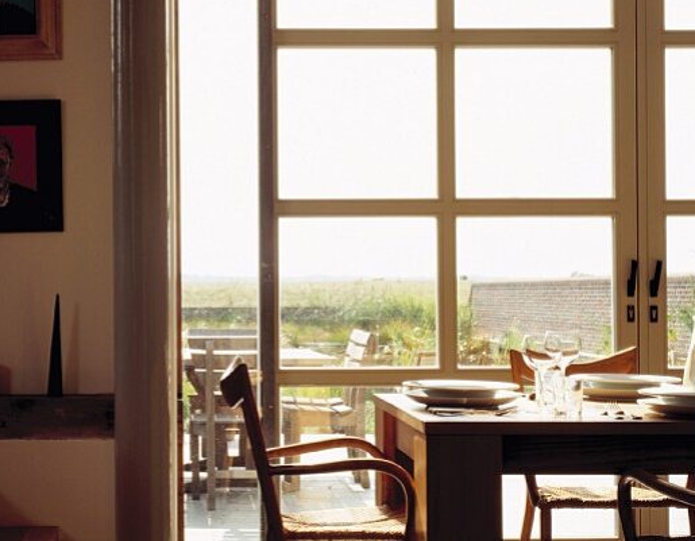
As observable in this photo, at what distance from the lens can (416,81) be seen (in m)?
4.91

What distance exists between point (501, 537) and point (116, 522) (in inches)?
39.5

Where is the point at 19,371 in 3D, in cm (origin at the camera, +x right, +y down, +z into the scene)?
(-126, 39, 447)

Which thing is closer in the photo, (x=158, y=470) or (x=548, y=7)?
(x=158, y=470)

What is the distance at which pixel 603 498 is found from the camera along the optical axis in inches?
148

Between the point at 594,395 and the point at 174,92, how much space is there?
2.02 metres

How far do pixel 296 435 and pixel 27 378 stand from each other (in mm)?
1124

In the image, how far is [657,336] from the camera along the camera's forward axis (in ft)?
16.4

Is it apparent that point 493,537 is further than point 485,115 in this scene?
No

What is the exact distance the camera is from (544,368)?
3.30 metres

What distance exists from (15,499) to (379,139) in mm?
2035

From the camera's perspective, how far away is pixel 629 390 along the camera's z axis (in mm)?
3566

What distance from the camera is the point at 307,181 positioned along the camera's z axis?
4857 millimetres

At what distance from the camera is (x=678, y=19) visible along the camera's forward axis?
4970 millimetres

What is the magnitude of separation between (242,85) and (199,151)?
33cm

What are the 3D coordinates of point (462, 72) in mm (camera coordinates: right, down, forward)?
(479, -832, 4919)

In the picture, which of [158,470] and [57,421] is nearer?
[158,470]

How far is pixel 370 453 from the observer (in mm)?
3825

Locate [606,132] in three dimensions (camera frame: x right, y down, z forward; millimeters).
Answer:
(1082, -580, 4981)

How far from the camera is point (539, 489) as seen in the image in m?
3.85

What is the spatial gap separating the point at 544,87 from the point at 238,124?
129 cm
